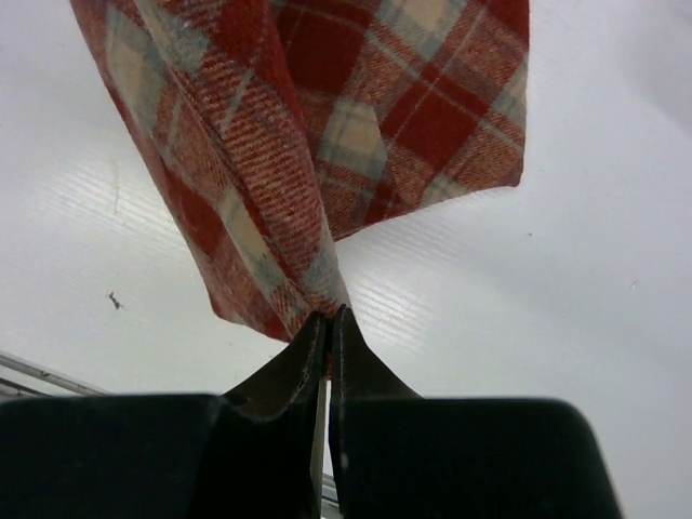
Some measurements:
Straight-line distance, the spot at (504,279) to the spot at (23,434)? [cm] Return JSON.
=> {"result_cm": 31.8}
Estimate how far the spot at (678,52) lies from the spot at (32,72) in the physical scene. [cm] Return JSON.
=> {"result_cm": 42.5}
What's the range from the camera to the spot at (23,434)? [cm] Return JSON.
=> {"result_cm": 3.0}
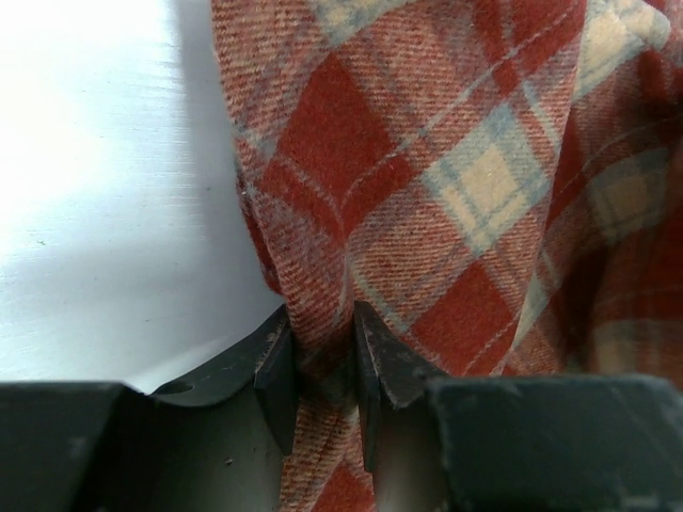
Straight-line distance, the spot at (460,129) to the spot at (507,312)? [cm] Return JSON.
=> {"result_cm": 7.9}
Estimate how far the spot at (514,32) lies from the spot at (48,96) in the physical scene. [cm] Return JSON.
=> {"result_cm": 14.6}
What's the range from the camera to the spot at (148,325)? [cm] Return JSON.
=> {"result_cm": 12.7}
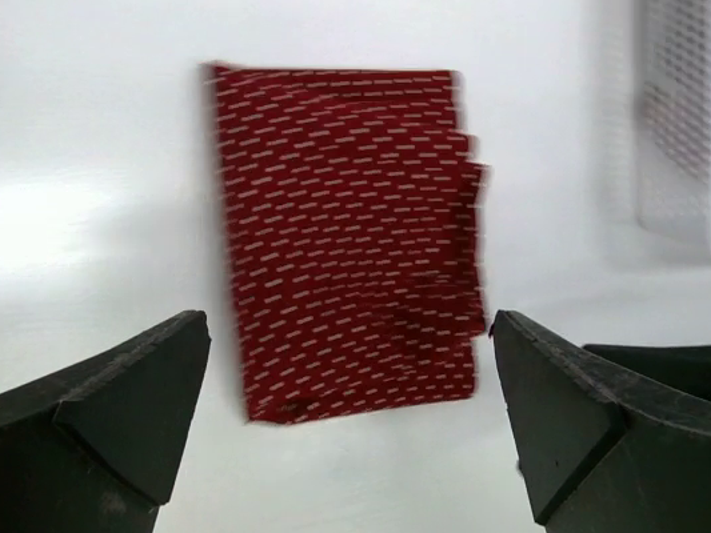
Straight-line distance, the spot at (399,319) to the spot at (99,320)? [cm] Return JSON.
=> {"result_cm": 20.5}
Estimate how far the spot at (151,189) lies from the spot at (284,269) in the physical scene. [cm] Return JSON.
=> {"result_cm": 10.2}
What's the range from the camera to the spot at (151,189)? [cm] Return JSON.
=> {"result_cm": 34.7}
